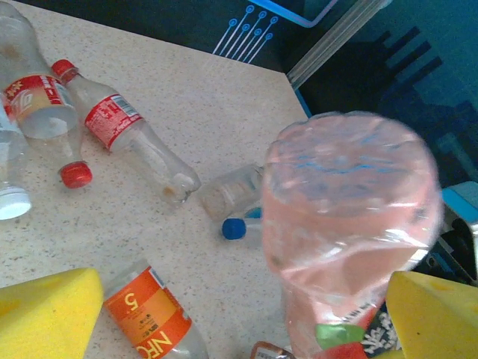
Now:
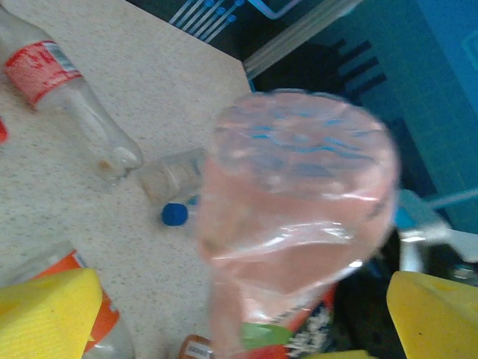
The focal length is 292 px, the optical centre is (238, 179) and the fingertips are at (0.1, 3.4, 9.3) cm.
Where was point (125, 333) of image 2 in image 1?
[198, 340]
